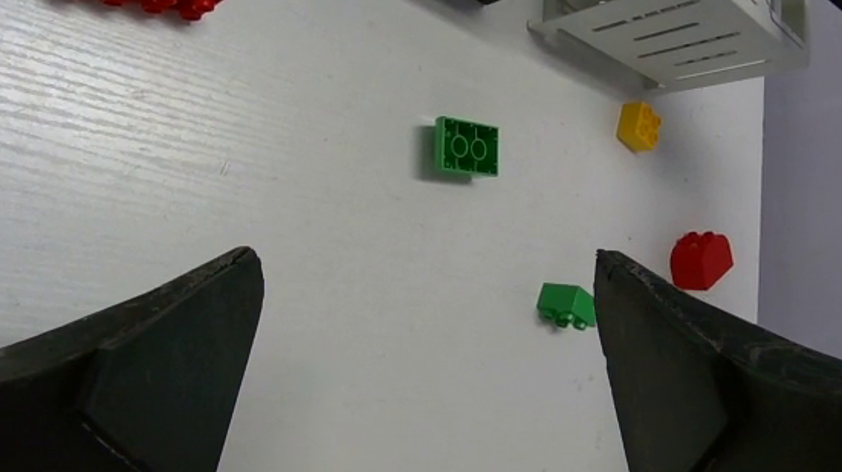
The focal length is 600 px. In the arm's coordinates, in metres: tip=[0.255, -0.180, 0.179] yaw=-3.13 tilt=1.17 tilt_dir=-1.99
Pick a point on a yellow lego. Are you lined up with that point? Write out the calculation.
Yellow lego: at (639, 124)
Spot straight below the gripper: (175, 260)
Offset right in the picture ≈ 0.360 m
Offset up in the picture ≈ 0.115 m
Picture right, in the arm's axes = (cos(yaw), sin(yaw)) = (cos(-3.13), sin(-3.13)) = (-1.000, -0.012)
Picture up, in the arm's axes = (-sin(yaw), cos(yaw)) = (0.012, -1.000)
Move = offset right · picture right + offset up · picture up = 0.360 · (-1.000, -0.012) + 0.115 · (0.012, -1.000) = (-0.359, -0.119) m
New position = tip + move = (0.255, -0.180) + (-0.359, -0.119) = (-0.104, -0.299) m
Length of the move = √((-0.359)² + (-0.119)²) = 0.378 m
Lined up (within 0.02 m)? 0.378 ≥ 0.02, so no
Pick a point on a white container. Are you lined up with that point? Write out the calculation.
White container: at (697, 9)
Spot straight below the gripper: (175, 260)
Offset right in the picture ≈ 0.276 m
Offset up in the picture ≈ 0.163 m
Picture right, in the arm's axes = (cos(yaw), sin(yaw)) = (cos(-3.13), sin(-3.13)) = (-1.000, -0.012)
Picture up, in the arm's axes = (-sin(yaw), cos(yaw)) = (0.012, -1.000)
Move = offset right · picture right + offset up · picture up = 0.276 · (-1.000, -0.012) + 0.163 · (0.012, -1.000) = (-0.274, -0.166) m
New position = tip + move = (0.255, -0.180) + (-0.274, -0.166) = (-0.019, -0.346) m
Length of the move = √((-0.274)² + (-0.166)²) = 0.320 m
Lined up (within 0.02 m)? 0.320 ≥ 0.02, so no
